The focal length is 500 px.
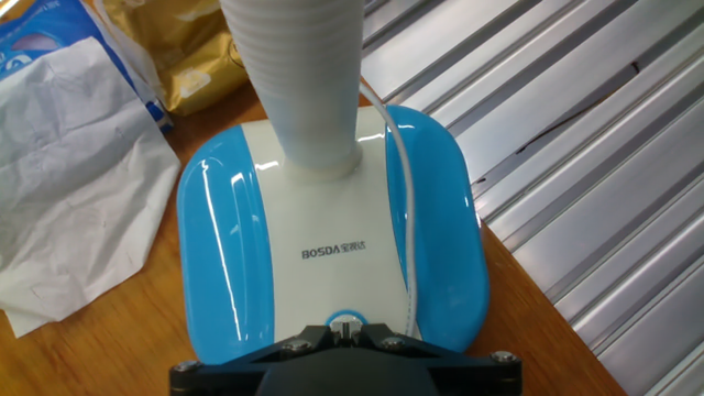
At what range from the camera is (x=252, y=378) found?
0.112 metres

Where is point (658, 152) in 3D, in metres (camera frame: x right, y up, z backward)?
(0.198, 0.027, -0.326)

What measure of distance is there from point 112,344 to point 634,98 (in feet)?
1.186

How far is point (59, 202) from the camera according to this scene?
0.283 m

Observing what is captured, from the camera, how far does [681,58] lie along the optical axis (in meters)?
0.338

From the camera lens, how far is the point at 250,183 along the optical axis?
0.278 meters

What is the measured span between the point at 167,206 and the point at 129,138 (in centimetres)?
4.6

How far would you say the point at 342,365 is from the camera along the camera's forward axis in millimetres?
108

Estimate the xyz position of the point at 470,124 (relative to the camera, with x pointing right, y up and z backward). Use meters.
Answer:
(0.075, 0.045, -0.324)

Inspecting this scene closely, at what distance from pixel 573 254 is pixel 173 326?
0.247 meters

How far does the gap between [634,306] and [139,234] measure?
304mm

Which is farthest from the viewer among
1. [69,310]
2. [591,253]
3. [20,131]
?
[591,253]

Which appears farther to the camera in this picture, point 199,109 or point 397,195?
point 199,109

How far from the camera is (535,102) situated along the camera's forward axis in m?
0.328

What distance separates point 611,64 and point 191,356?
326mm

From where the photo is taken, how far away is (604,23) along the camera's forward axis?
0.340 m

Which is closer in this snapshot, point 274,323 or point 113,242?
point 274,323

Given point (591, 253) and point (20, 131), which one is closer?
point (20, 131)

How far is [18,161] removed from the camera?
0.266 meters

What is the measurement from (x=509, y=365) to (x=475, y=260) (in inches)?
6.62

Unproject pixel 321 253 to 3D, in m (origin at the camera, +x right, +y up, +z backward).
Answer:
(-0.018, -0.032, -0.269)

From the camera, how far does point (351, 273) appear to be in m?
0.268

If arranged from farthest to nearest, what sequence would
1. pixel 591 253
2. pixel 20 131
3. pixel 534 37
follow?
pixel 534 37, pixel 591 253, pixel 20 131
